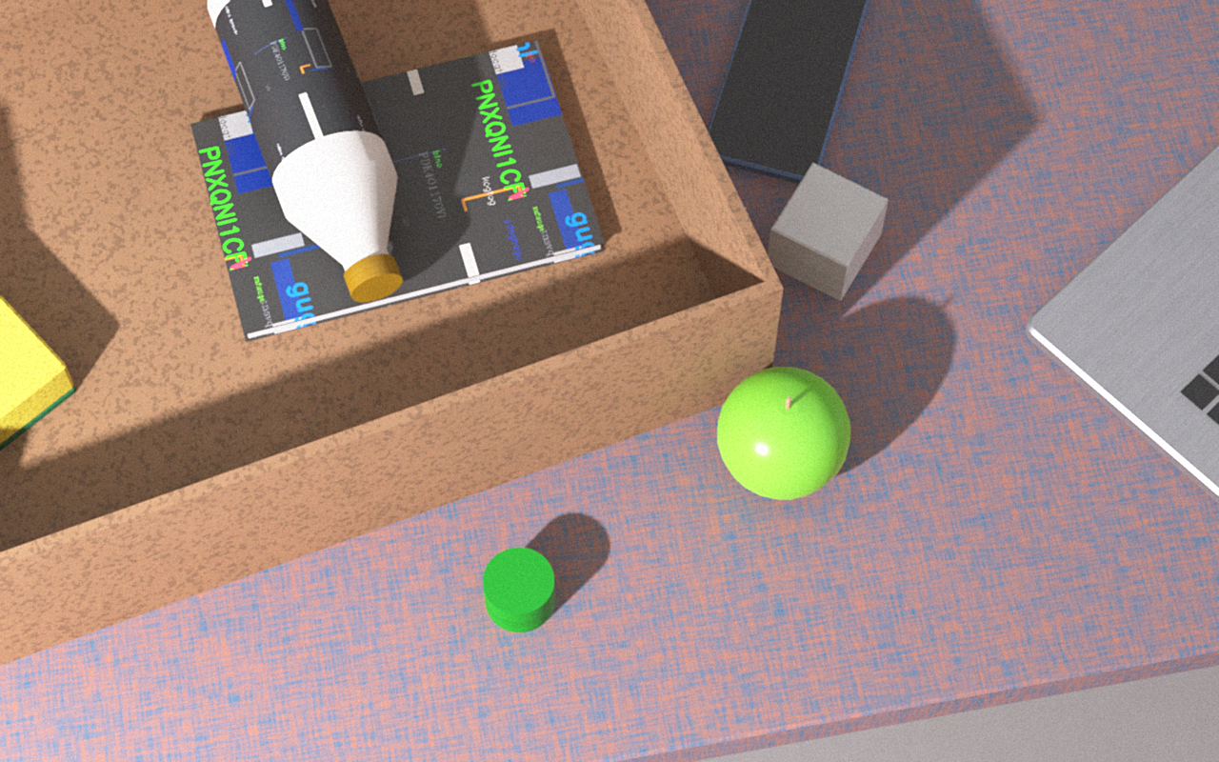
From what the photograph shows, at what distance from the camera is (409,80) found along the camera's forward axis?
1478mm

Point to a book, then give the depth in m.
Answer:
[450,198], 1.444 m

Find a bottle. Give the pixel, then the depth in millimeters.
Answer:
[315, 131], 1384 millimeters

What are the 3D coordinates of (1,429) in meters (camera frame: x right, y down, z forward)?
(-0.333, 0.026, 1.367)

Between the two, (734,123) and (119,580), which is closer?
(119,580)

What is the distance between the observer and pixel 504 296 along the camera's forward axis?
142.7cm

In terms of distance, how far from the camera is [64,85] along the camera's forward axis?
1.488 metres

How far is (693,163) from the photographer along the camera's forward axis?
1364 millimetres

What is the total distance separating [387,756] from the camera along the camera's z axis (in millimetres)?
1312

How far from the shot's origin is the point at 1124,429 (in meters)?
1.395

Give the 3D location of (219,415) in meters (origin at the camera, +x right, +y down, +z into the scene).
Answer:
(-0.218, 0.019, 1.394)

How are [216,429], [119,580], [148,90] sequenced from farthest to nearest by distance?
[148,90], [216,429], [119,580]

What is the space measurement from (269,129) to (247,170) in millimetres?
61

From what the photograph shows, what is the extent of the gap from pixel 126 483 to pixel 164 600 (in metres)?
0.076

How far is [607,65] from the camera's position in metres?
1.493

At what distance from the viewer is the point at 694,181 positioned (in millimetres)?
1377

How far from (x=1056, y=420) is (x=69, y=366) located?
55.6 cm

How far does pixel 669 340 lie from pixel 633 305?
0.419 ft

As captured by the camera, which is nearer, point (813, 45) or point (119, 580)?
point (119, 580)
